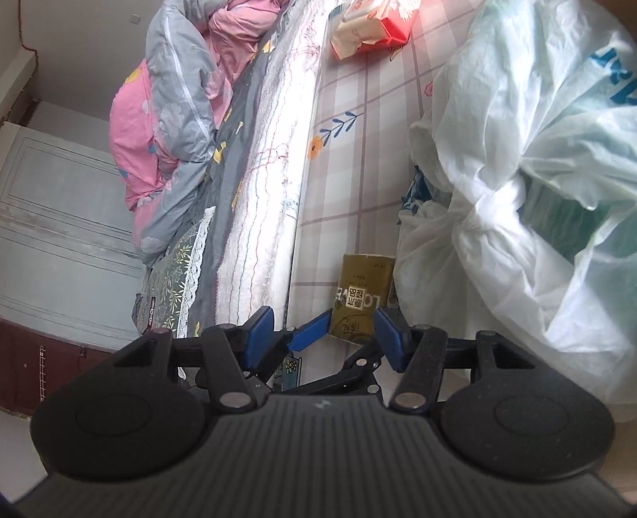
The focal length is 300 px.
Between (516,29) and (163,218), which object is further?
(163,218)

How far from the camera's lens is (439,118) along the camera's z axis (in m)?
0.132

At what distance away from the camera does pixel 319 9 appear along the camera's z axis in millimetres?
501

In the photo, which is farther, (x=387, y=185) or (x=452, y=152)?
(x=387, y=185)

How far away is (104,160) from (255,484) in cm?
301.5

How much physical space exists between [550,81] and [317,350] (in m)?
0.297

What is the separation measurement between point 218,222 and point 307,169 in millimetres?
183

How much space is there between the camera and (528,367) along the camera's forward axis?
61 mm

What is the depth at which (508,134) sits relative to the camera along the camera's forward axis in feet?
0.305

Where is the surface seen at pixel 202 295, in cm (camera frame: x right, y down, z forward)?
(-21.1, 9.2, 48.8)

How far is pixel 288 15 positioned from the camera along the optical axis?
648mm

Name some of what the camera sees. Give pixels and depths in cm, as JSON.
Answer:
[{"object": "gold pack", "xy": [364, 287], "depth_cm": 23.8}, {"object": "bag", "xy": [517, 159], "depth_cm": 9.2}]

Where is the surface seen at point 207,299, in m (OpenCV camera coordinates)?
(-0.163, 0.080, 0.395)

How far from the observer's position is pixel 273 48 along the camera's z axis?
64.2 centimetres

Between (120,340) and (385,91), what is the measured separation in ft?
8.811

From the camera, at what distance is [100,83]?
210.4 cm

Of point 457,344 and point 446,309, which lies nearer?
point 457,344

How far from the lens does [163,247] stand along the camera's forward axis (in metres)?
1.023
